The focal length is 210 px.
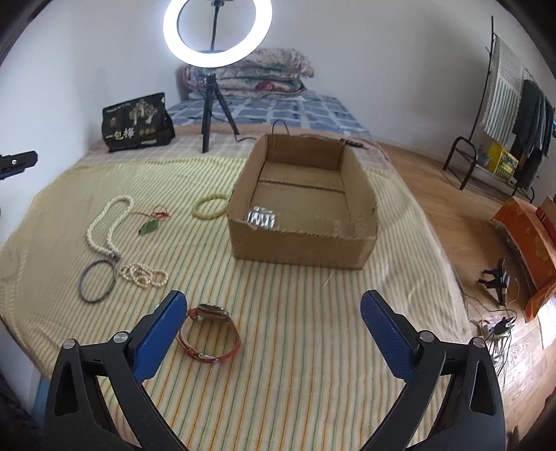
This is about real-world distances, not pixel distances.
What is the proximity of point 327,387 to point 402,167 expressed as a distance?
152.5cm

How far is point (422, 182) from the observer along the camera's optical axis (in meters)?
1.149

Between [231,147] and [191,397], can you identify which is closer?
[191,397]

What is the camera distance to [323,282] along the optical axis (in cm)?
23.5

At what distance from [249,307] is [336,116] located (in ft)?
3.202

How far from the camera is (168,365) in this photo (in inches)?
6.17

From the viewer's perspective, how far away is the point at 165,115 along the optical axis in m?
0.459

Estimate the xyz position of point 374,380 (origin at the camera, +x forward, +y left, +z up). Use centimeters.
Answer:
(15.4, -9.9, -14.6)

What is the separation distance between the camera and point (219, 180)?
37.0cm

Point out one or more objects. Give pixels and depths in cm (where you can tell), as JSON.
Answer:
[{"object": "red-strapped watch", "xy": [208, 332], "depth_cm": 18.8}, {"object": "open cardboard box", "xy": [303, 239], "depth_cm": 20.7}, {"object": "pale bead bracelet", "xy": [210, 207]}, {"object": "tripod", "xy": [211, 104], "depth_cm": 43.6}, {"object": "thin pearl strand", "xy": [144, 274]}, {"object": "dark bangle", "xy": [97, 281]}]

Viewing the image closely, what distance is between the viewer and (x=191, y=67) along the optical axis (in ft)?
2.863

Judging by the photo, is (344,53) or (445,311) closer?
(445,311)

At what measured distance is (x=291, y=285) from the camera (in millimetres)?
232

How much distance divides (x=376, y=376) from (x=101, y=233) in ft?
1.369

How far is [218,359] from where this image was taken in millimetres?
163

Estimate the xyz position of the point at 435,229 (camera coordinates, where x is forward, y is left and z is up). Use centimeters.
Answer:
(81.8, -77.9, 0.7)

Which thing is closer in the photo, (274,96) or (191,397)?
(191,397)

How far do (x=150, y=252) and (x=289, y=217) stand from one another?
7.81 inches
